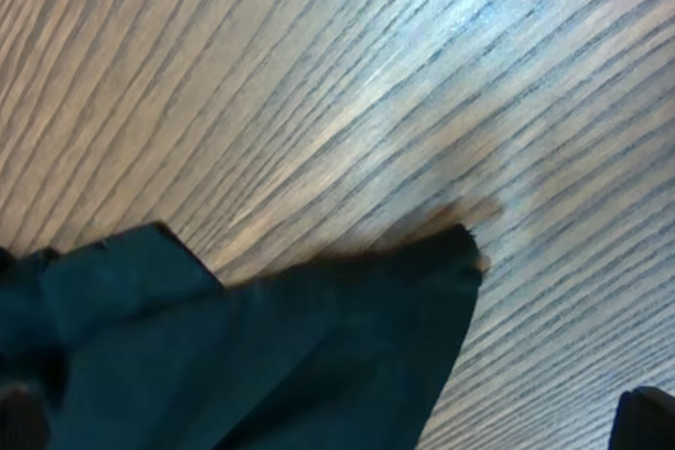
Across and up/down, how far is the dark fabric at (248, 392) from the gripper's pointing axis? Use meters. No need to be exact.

left by 0.03 meters, down by 0.09 meters

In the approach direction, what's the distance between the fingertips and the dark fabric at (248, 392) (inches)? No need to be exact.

4 inches

